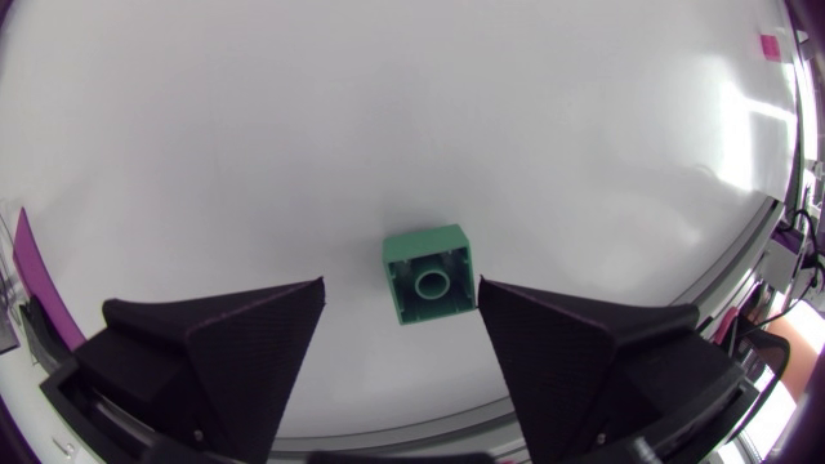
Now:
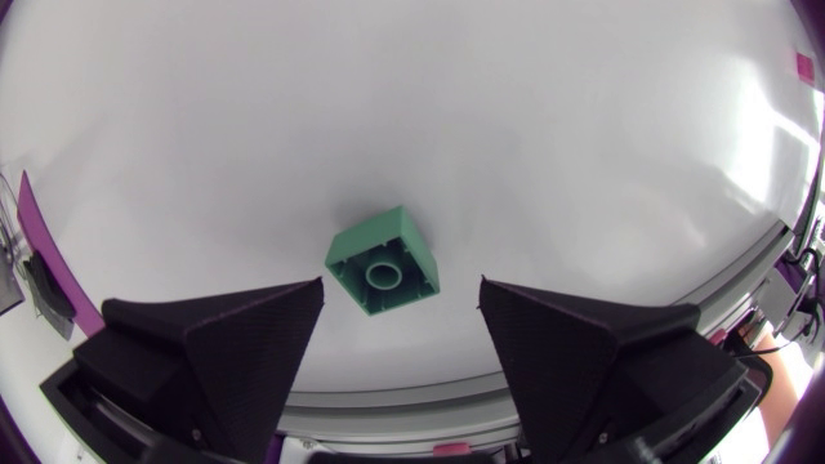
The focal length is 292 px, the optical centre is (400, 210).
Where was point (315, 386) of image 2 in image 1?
[337, 428]
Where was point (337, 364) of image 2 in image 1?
[359, 402]
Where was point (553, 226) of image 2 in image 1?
[556, 242]
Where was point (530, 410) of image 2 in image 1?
on the gripper
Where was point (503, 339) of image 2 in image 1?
on the gripper
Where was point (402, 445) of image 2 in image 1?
out of view
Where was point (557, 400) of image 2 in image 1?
on the gripper
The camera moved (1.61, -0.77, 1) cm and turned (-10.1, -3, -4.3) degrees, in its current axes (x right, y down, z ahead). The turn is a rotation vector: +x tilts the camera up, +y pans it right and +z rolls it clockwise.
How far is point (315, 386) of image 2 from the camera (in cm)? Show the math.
In image 1: (337, 428)
Lens distortion: too large to triangulate
Depth ~ 19.2 cm
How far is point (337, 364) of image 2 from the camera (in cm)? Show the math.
In image 1: (359, 402)
Lens distortion: too large to triangulate
Depth ~ 17.2 cm
